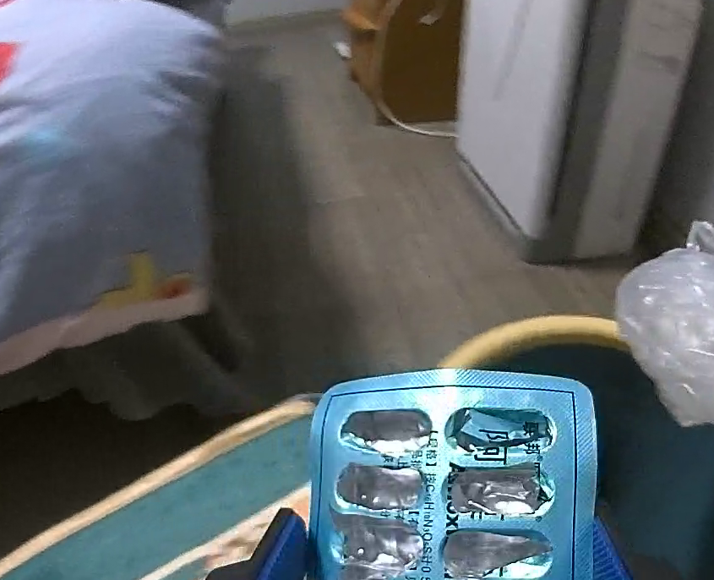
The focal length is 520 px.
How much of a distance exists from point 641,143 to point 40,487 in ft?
3.37

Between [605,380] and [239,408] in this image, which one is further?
[239,408]

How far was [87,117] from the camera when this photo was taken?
0.32m

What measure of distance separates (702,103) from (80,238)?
34.59 inches

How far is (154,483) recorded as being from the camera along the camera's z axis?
0.32 metres

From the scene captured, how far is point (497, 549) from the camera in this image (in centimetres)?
9.7

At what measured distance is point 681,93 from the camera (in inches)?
28.85

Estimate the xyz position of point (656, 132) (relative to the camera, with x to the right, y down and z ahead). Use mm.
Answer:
(466, -278, 721)

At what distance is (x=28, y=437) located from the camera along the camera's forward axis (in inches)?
25.18

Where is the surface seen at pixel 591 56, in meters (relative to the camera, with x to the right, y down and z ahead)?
(0.306, -0.343, 0.626)

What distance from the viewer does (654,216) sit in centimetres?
86.2

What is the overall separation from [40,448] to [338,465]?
70.2cm

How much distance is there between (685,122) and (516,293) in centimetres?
44.0

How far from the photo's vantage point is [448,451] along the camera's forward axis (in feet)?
0.36

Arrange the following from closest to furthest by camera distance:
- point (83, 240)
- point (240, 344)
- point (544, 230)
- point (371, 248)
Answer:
point (83, 240) → point (240, 344) → point (544, 230) → point (371, 248)

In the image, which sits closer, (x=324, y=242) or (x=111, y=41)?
(x=111, y=41)

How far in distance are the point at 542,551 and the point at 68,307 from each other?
369 mm

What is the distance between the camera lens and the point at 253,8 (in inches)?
100.73

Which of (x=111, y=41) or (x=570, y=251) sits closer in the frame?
(x=111, y=41)

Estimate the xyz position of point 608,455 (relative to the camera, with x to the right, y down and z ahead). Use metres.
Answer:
(0.230, 0.147, 0.419)

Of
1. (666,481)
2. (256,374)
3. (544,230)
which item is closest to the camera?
(666,481)

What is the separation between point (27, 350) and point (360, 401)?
37.7cm

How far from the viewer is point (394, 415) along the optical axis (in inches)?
4.69
